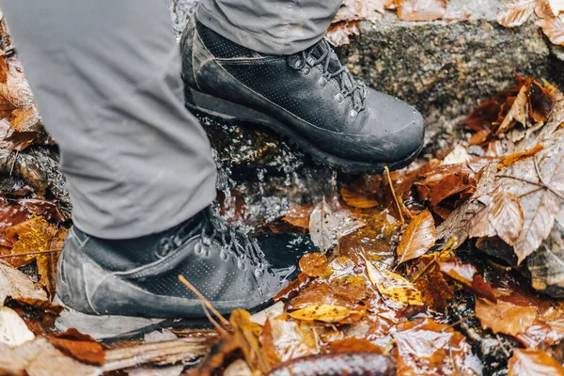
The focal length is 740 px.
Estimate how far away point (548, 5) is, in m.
1.075
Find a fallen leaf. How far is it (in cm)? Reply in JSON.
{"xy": [327, 314], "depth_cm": 77.0}
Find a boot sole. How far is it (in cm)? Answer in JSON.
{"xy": [285, 133], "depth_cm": 97.6}
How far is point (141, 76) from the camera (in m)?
0.656
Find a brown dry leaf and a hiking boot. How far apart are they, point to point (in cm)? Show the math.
Brown dry leaf: pixel (38, 242), depth ≈ 89.1 cm
Hiking boot: pixel (160, 270), depth ≈ 74.6 cm
Offset across the image ≈ 17.2 cm
Depth offset = 89.1 - 74.6 = 14.5 cm
Distance = √(offset across the image² + depth offset²) = √(17.2² + 14.5²) = 22.5 cm
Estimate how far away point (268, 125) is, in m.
0.973
